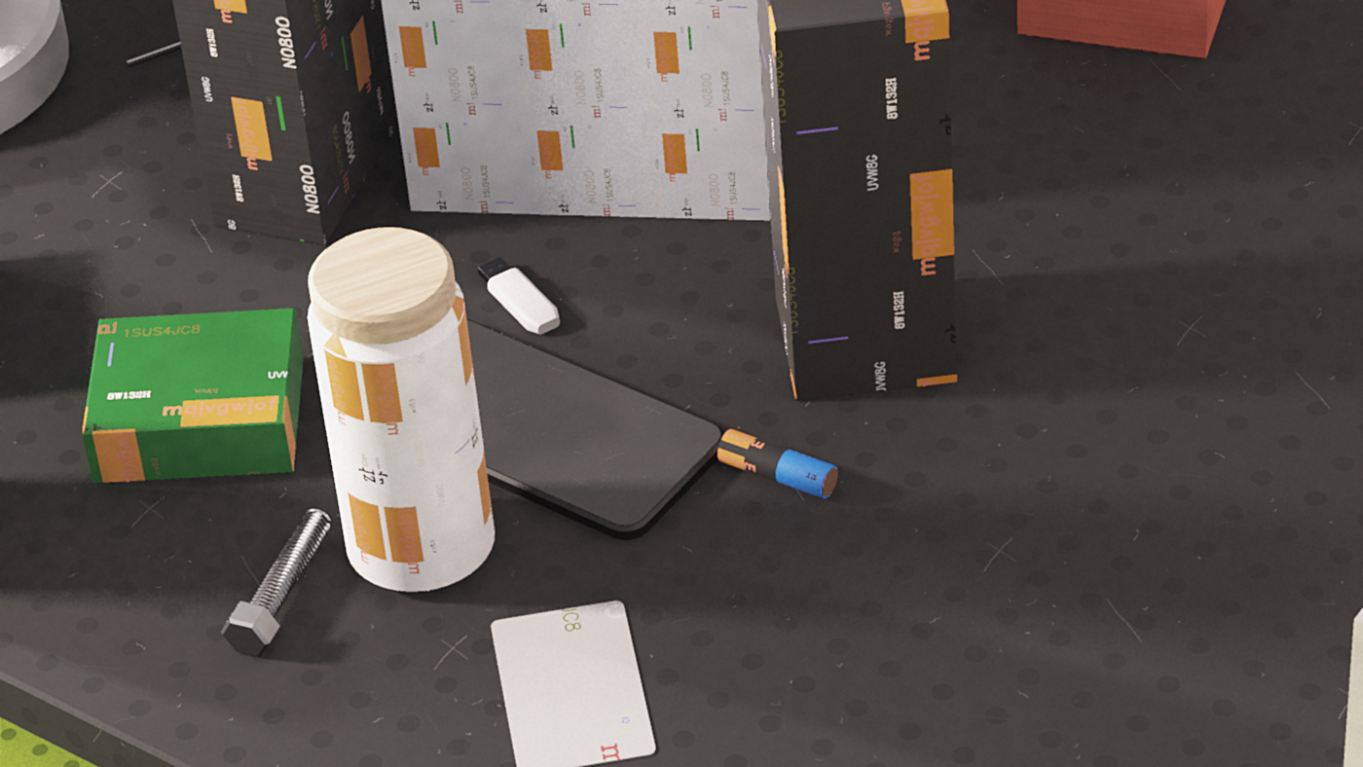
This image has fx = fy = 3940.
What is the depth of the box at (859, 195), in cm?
165.4
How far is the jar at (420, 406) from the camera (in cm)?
154.5
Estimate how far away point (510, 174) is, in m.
1.765
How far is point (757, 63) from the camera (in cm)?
170.6
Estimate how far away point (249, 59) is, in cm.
171.1
